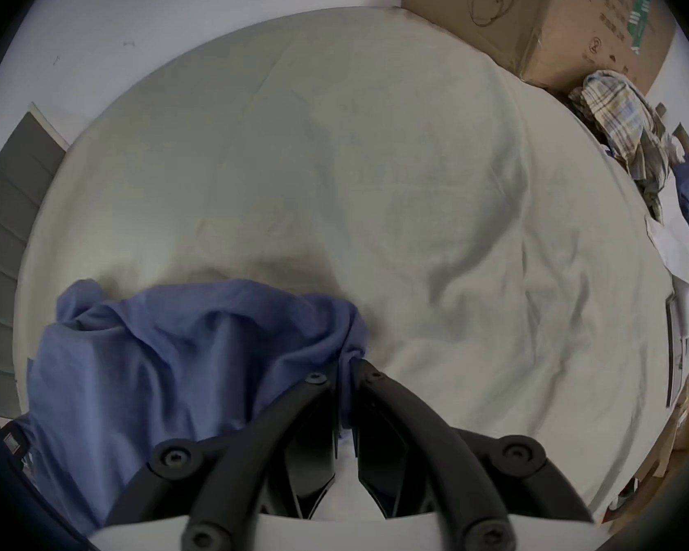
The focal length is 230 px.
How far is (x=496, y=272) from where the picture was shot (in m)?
0.121

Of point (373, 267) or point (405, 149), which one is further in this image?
point (405, 149)

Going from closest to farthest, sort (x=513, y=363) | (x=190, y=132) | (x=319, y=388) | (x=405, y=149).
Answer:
(x=319, y=388) → (x=513, y=363) → (x=405, y=149) → (x=190, y=132)

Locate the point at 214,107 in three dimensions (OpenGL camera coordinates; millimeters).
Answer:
(-156, 196, -198)

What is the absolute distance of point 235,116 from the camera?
0.184 m

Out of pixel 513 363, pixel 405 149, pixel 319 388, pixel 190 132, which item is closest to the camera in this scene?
pixel 319 388

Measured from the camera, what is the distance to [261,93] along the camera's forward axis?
195 mm

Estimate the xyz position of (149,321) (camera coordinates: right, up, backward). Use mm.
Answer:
(-135, -34, -123)

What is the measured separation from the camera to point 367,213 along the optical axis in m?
0.138

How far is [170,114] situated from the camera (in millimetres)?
213

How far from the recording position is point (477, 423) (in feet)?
0.322

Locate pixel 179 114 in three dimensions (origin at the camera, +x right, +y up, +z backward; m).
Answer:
(-0.222, 0.210, -0.207)

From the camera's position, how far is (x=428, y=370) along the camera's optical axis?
0.110m

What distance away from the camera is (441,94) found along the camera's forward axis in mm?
177

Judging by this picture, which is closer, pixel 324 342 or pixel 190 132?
pixel 324 342

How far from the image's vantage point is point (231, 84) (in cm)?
21.5

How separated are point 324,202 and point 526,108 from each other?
0.281 metres

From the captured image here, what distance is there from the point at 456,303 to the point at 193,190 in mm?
208

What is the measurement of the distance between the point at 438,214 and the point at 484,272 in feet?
0.149

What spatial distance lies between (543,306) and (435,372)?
0.084 metres

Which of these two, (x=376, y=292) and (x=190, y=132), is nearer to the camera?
(x=376, y=292)

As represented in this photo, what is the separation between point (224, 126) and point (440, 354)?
10.37 inches

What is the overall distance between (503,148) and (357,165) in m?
0.133
